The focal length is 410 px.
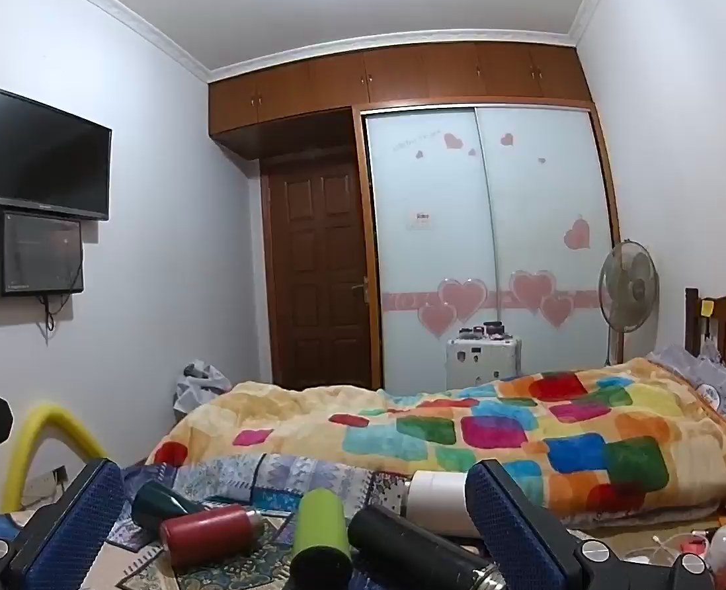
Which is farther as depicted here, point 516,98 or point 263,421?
point 516,98

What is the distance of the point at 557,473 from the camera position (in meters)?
0.718

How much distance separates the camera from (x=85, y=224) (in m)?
1.402

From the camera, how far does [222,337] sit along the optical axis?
2.531 metres

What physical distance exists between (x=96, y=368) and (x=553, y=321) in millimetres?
2323

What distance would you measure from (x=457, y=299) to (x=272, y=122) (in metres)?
1.604

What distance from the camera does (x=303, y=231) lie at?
3072 mm

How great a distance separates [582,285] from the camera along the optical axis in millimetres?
2140

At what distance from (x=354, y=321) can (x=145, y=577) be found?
2668 mm

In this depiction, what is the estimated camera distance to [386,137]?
93.31 inches

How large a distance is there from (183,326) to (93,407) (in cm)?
80.9

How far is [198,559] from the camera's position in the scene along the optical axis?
371mm

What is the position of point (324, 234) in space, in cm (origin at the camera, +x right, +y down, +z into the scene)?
(-28.1, -45.5, 304.2)

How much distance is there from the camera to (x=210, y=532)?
15.26 inches

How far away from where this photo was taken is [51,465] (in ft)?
3.519

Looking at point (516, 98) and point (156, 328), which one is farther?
point (516, 98)

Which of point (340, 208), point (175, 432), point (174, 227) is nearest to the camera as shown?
point (175, 432)

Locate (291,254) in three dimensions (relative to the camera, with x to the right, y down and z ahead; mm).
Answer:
(-540, -309, 3086)

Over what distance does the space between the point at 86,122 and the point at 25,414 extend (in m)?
1.195

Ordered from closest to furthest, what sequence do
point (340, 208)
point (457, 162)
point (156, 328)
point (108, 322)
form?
1. point (108, 322)
2. point (156, 328)
3. point (457, 162)
4. point (340, 208)

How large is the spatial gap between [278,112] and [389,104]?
70.4cm

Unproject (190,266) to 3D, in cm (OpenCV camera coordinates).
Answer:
(-98.9, -18.1, 222.0)

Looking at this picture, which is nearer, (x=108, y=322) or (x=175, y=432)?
(x=175, y=432)
